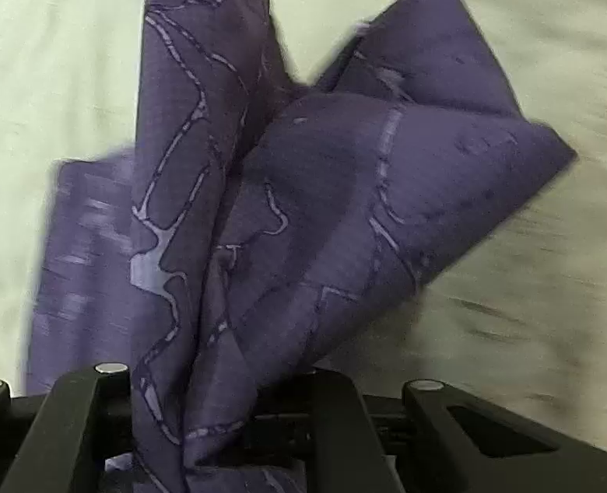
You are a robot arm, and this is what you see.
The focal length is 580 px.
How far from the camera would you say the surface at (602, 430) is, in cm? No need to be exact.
21

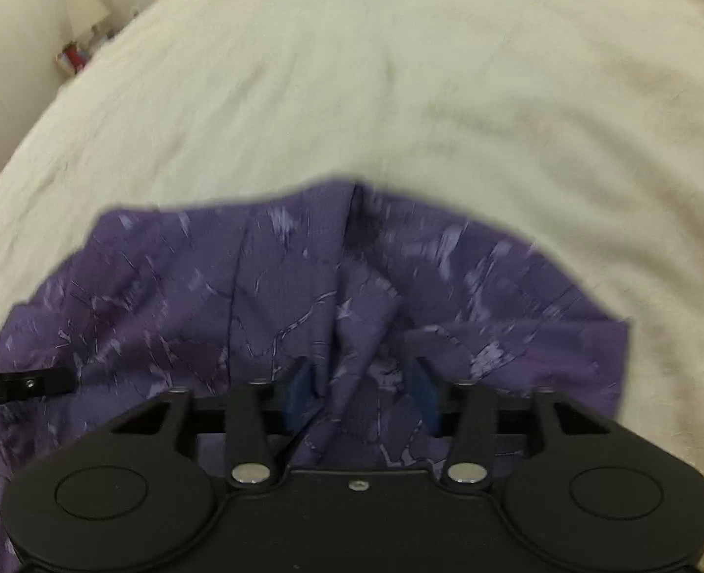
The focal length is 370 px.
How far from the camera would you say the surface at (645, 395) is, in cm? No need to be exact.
12

